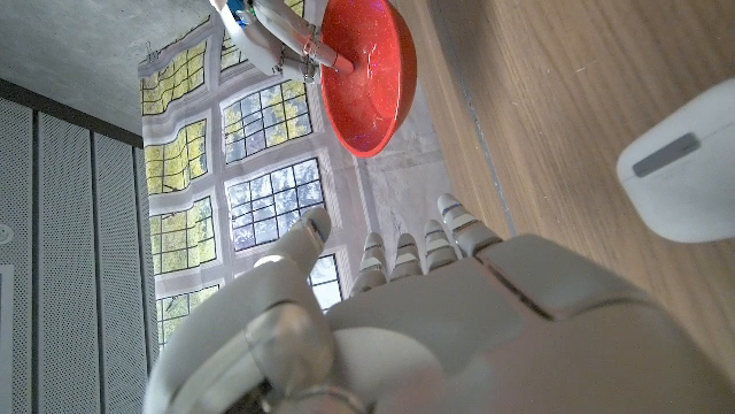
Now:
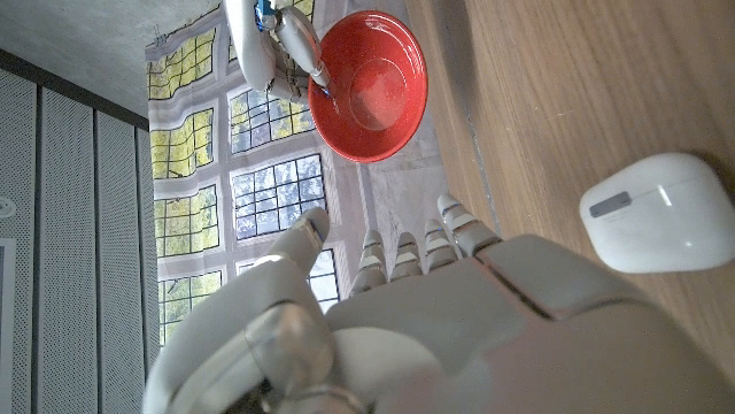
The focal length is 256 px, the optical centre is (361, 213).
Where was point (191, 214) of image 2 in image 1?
[187, 228]
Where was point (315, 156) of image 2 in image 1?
[312, 161]
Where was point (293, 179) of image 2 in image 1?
[291, 185]
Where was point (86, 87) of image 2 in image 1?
[82, 110]
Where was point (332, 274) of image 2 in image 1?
[335, 280]
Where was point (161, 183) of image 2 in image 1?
[156, 198]
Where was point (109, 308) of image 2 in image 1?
[110, 331]
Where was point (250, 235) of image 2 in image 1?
[249, 245]
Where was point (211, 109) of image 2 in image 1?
[204, 120]
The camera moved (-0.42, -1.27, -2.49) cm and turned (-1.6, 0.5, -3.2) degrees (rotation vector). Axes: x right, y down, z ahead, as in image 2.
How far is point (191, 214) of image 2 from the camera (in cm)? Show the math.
In image 1: (187, 228)
Lens distortion: small
With the camera's turn undone = (187, 228) rotated by (1.6, -0.5, 3.2) degrees = (183, 211)
Parallax in x = 183 - 191 = -8 px, too small to triangulate
Depth ≈ 77.9 cm
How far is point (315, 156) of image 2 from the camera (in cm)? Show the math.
In image 1: (312, 161)
Lens distortion: small
With the camera's turn undone = (312, 161) rotated by (1.6, -0.5, 3.2) degrees = (313, 151)
Parallax in y = 151 - 156 = -5 px, too small to triangulate
Depth ≈ 66.9 cm
